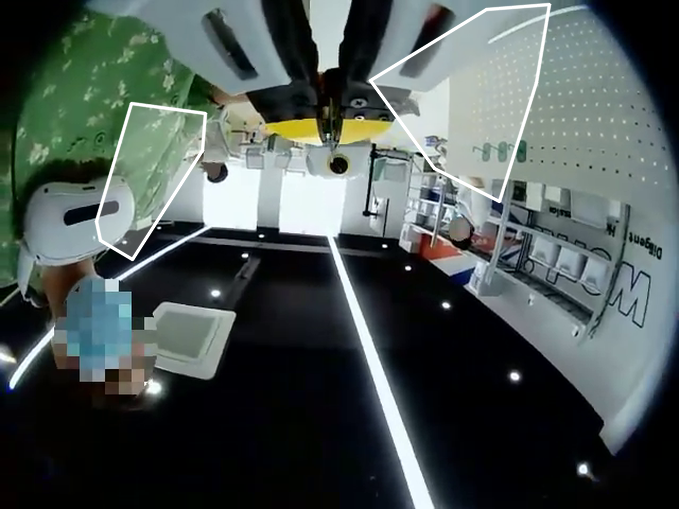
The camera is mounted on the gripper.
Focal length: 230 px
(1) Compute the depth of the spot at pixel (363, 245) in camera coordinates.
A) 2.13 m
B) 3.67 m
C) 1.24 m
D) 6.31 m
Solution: D)
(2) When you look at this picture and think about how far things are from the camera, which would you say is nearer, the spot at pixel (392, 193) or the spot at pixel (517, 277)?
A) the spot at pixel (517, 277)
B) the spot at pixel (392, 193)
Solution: A)
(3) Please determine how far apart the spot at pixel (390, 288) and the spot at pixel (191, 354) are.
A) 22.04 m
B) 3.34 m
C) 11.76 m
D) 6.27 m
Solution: B)
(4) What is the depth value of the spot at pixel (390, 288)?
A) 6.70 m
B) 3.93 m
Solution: B)
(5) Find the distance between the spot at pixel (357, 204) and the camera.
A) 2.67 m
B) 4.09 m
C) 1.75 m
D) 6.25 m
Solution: D)
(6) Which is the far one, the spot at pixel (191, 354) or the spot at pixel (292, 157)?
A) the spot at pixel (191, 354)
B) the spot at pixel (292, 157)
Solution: B)
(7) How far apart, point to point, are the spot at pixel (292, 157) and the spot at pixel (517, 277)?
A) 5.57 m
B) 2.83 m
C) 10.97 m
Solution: A)
